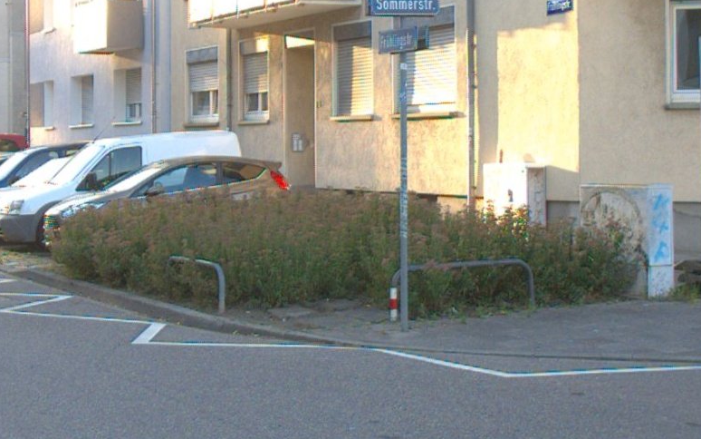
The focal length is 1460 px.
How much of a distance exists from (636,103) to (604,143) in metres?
0.67

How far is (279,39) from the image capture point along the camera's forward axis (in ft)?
94.4

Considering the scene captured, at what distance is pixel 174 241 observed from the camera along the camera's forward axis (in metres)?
15.9

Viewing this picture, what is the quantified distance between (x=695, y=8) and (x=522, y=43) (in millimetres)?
3398

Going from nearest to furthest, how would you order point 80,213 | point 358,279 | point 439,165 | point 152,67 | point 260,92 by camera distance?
point 358,279 < point 80,213 < point 439,165 < point 260,92 < point 152,67

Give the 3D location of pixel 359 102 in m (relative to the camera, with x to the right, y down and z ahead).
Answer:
(0.15, -1.98, 26.06)

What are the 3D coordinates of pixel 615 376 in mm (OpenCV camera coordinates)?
(1831, 1033, 10382)

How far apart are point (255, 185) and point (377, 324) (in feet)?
21.6

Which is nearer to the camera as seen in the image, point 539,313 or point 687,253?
point 539,313

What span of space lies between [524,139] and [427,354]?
10071mm

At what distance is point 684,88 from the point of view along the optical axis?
780 inches

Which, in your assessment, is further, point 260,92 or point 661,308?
point 260,92

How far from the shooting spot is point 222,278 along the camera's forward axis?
14.9 metres

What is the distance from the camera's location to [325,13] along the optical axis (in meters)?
26.9

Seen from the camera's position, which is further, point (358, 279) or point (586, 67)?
point (586, 67)

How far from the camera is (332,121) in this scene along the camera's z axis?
87.9 ft

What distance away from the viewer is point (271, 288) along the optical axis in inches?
584

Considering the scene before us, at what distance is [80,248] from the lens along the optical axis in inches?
706

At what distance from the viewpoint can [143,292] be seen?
52.4 feet

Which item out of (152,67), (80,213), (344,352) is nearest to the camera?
(344,352)

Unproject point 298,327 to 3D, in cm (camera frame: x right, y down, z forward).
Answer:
(-47, 92, 1322)

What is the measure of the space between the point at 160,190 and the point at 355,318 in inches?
301

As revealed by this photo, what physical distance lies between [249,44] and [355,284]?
15301 mm
